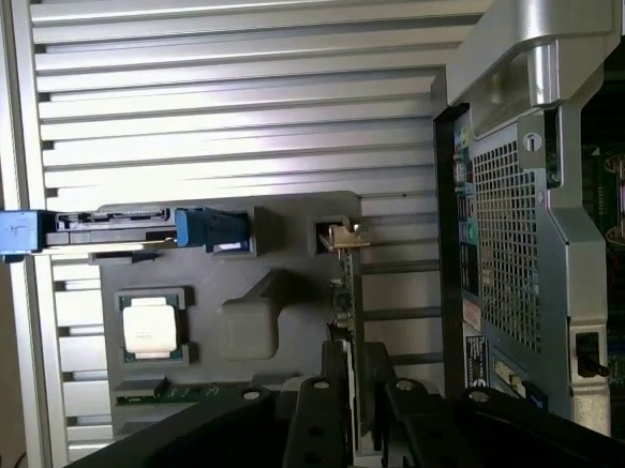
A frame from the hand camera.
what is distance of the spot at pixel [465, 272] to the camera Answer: About 32.0 cm
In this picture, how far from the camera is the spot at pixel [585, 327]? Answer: About 17.9 cm
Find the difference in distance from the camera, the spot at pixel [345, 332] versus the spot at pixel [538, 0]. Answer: About 10.6 cm
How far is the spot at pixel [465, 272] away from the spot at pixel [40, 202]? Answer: About 35.7 cm
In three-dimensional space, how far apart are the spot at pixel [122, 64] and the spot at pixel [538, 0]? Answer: About 31.5 cm
